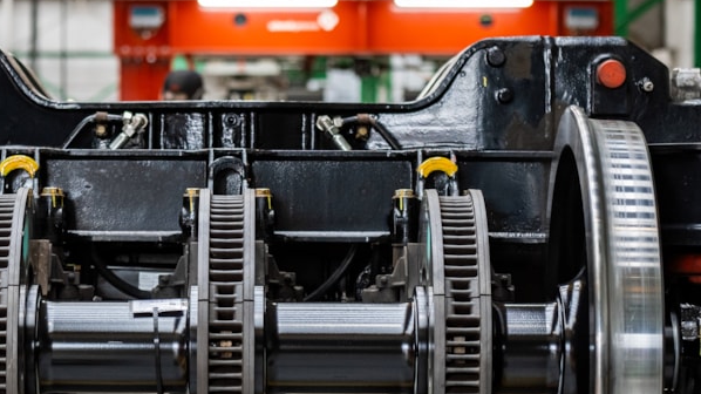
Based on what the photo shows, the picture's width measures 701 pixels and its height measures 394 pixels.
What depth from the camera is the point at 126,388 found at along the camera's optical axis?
2.33 m

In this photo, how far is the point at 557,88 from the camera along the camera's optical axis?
3085mm

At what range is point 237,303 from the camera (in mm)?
2251

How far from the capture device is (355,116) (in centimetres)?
313

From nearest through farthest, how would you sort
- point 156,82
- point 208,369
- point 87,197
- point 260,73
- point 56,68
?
1. point 208,369
2. point 87,197
3. point 156,82
4. point 260,73
5. point 56,68

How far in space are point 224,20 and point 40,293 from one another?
6014 millimetres

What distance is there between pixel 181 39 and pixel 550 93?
17.1 ft

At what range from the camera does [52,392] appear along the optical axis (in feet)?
7.65

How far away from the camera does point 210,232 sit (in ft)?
7.73

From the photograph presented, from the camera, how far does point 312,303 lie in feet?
7.92

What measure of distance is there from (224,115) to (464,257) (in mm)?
928

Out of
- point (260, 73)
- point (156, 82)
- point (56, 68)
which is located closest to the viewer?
point (156, 82)

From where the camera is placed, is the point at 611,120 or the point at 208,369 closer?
the point at 208,369

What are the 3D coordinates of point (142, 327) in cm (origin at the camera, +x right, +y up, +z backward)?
(-35, -22, -230)

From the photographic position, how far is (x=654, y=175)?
254cm

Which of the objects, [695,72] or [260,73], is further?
[260,73]

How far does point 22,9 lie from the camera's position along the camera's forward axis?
3101 centimetres

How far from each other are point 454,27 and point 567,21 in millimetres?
875

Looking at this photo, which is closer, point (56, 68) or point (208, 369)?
point (208, 369)

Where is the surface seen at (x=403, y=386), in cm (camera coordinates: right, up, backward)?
(9, -32, -235)

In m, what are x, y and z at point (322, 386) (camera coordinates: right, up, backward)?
(-0.05, -0.32, -2.34)

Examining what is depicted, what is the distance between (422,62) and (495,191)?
606 centimetres

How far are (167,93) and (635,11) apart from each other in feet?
20.1
